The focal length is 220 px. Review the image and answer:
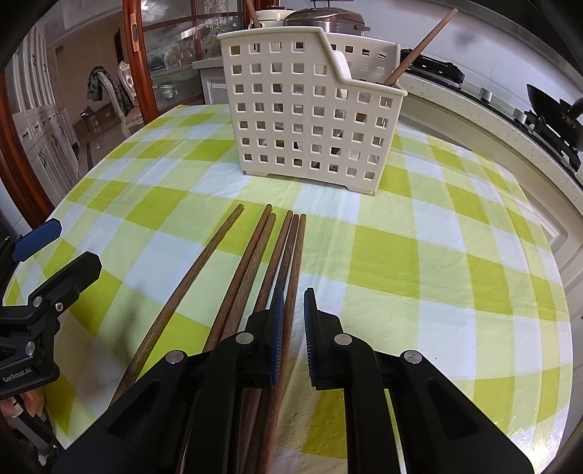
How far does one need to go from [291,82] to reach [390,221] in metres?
0.144

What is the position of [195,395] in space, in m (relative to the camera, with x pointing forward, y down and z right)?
(0.061, 0.055, -0.035)

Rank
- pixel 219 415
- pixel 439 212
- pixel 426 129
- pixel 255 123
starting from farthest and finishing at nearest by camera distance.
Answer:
pixel 426 129, pixel 439 212, pixel 255 123, pixel 219 415

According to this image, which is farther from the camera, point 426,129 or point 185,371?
point 426,129

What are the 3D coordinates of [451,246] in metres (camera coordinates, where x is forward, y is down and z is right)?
(0.171, 0.005, 0.147)

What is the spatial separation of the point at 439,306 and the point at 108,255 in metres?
0.292

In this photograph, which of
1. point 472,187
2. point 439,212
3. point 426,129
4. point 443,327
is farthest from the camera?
point 426,129

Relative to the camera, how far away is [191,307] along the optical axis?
13.9 cm

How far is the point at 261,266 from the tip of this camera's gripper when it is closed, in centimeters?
4.2

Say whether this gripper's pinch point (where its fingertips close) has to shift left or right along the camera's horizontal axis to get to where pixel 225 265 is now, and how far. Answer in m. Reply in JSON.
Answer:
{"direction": "left", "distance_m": 0.051}

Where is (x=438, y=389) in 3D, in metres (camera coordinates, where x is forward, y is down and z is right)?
(0.049, 0.047, 0.046)

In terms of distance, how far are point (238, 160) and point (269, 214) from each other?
10.7 cm

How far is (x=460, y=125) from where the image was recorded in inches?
12.68

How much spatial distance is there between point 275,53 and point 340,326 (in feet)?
0.593

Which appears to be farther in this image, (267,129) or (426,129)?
(426,129)

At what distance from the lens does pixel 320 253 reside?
167 millimetres

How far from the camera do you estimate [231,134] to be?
11.76 inches

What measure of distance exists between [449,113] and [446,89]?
59 mm

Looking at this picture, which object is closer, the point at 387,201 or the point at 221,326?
the point at 221,326

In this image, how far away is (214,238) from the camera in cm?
17.2

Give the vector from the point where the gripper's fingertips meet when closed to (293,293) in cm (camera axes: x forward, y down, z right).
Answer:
(1.5, -0.3, -0.1)

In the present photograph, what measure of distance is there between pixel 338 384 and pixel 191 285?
123 mm

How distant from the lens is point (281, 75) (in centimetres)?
13.8

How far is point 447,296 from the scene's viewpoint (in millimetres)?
141

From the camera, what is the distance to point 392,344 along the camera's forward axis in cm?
12.2

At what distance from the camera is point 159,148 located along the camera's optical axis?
29.1cm

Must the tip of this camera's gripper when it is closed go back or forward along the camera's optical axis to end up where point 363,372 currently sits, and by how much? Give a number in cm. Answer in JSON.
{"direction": "back", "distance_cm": 6.9}
